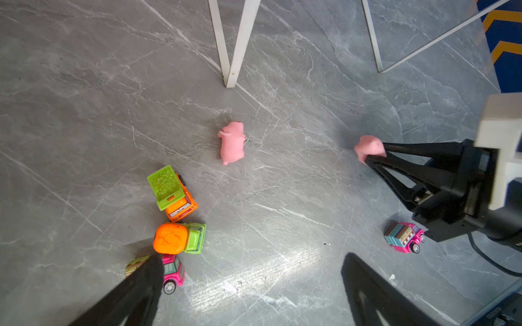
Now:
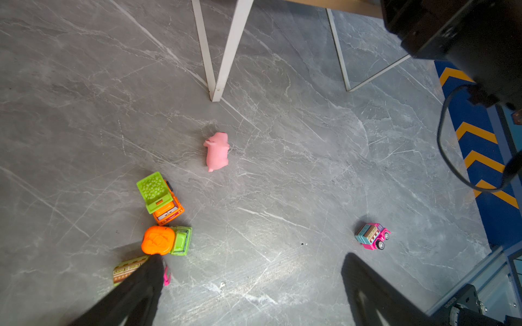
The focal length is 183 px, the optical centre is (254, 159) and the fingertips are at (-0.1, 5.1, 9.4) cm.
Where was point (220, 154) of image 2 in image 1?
[235, 146]
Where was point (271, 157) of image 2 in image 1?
[291, 148]
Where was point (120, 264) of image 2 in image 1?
[133, 260]
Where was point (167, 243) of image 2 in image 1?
[179, 242]
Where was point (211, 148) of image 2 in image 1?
[225, 139]
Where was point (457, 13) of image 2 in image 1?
out of view
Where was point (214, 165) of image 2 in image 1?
[229, 158]
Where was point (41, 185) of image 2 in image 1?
[53, 178]
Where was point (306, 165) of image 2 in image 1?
[330, 157]
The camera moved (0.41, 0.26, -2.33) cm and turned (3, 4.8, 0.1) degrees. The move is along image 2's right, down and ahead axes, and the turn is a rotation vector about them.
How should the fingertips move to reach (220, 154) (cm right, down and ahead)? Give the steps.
In image 1: (235, 146)
Lens distortion: small
Corrected for the turn = (235, 146) rotated by (-3, -4.8, -0.1) degrees = (219, 156)
Shift in y = 156 - 154 = 2 px, too small to triangulate
Estimated depth: about 22.9 cm
Right of the camera = (x - centre x) * depth / focal length = (220 - 254) * 22.9 / 183 = -4.3 cm
Down from the camera = (y - centre y) * depth / focal length = (154 - 159) * 22.9 / 183 = -0.6 cm
Offset = (right, down, depth) - fingertips = (-4.3, -0.6, 22.9) - (-0.1, 5.1, 9.4) = (-4.2, -5.7, 13.5) cm
If I closed now, would that point be between the fingertips? no
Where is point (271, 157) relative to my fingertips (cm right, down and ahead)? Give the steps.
In image 1: (291, 148)
Lens distortion: small
Corrected for the turn = (291, 148) rotated by (-3, -4.8, -0.1) degrees = (275, 158)
Shift in x = 275 - 271 = 4 px, too small to triangulate
Estimated depth: about 28.7 cm
Right of the camera = (x - centre x) * depth / focal length = (271 - 254) * 28.7 / 183 = 2.7 cm
Down from the camera = (y - centre y) * depth / focal length = (157 - 159) * 28.7 / 183 = -0.3 cm
Offset = (right, down, depth) - fingertips = (2.7, -0.3, 28.7) - (-0.1, 5.1, 9.4) = (2.8, -5.4, 19.3) cm
If I closed now, would that point be between the fingertips? no
